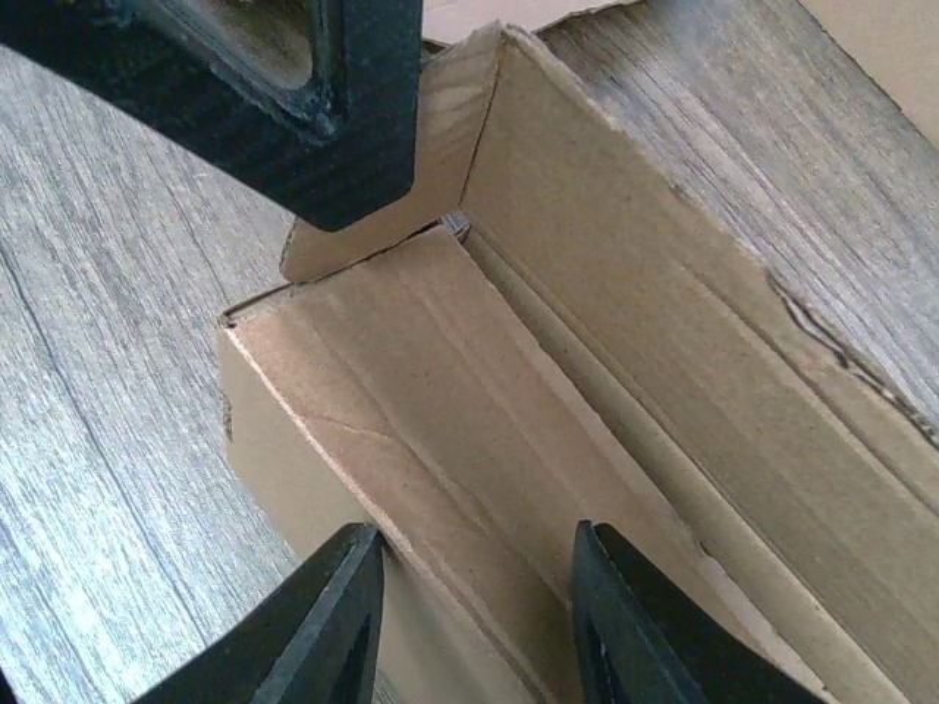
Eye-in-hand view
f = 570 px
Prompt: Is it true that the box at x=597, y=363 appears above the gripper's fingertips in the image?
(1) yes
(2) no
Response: 1

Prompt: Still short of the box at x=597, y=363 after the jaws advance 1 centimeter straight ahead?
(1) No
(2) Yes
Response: 2

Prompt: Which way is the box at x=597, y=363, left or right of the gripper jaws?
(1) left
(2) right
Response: 2

